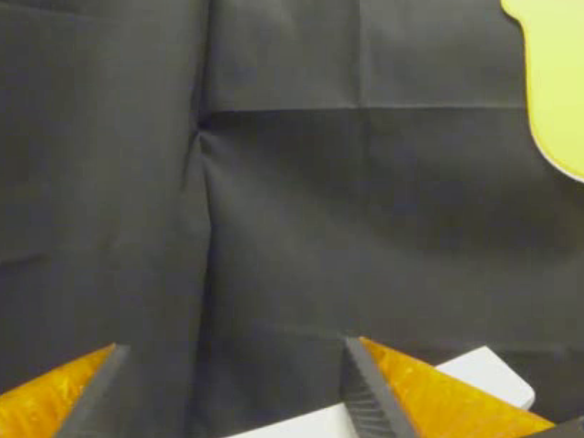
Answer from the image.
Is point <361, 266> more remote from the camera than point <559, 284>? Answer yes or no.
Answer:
Yes.
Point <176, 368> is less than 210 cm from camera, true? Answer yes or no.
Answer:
Yes.
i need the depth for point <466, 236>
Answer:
65.6 cm.
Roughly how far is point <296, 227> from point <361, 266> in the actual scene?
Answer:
13.8 cm.
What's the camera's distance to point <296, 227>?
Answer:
78.8 cm.
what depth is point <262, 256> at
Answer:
82.4 cm.
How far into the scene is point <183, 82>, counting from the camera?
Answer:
79.1 cm.
